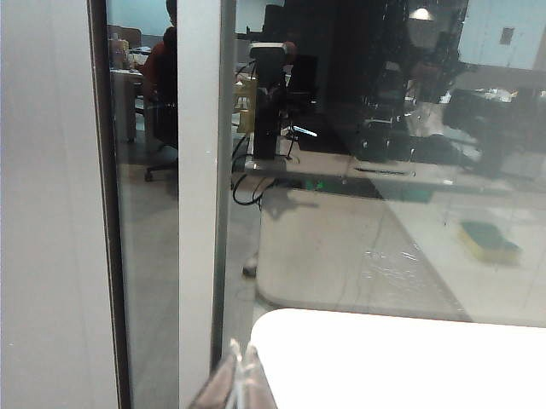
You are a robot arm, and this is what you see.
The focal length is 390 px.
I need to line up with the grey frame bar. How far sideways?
That's 6.9 cm left.
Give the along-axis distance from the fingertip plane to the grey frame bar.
The grey frame bar is 26.3 cm ahead.
